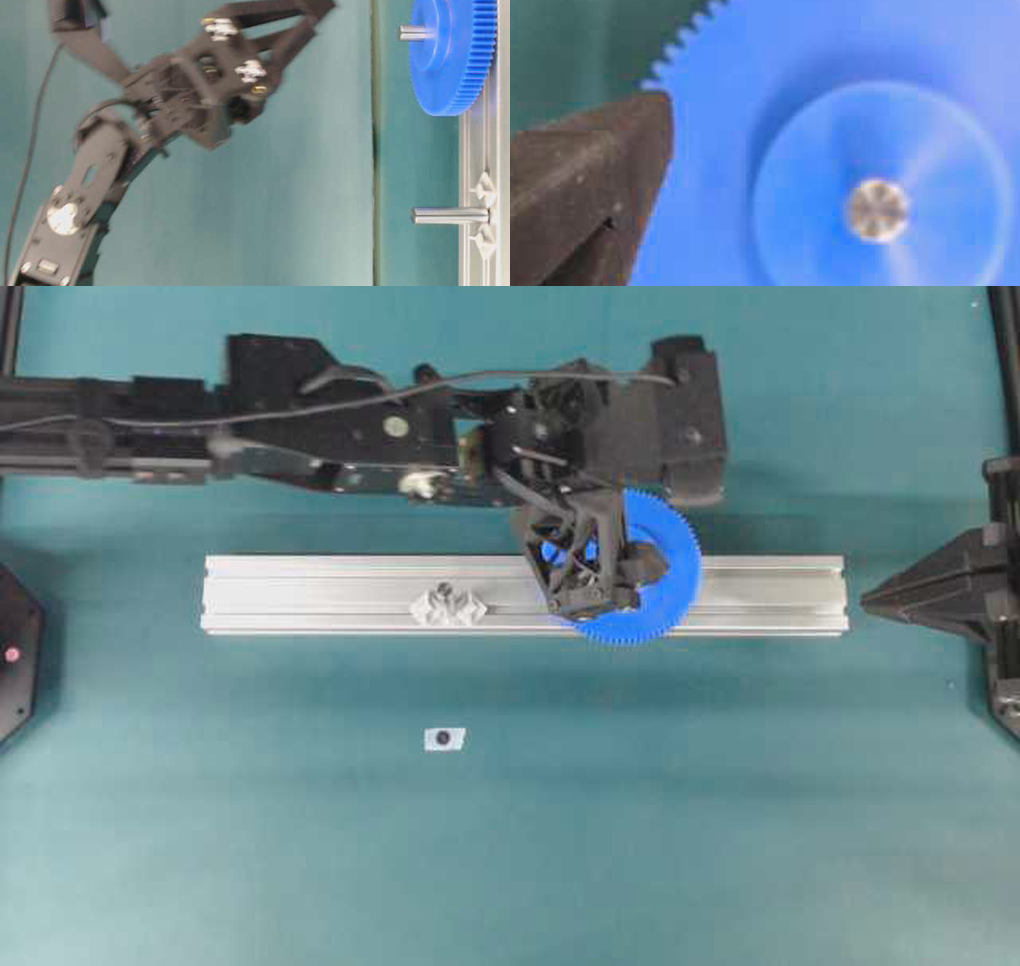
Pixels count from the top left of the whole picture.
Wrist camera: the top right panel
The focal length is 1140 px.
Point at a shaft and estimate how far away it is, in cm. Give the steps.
Pixel: (877, 210)
Edges: (878, 179), (878, 242)
Size in pixels = 242 - 179 = 63 px
Actual size: about 1.1 cm
Depth = focal length * actual size / size in pixels = 1140 * 1.1 / 63 = 19.9 cm
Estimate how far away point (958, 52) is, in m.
0.223
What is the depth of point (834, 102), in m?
0.215
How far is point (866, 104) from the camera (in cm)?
21.5
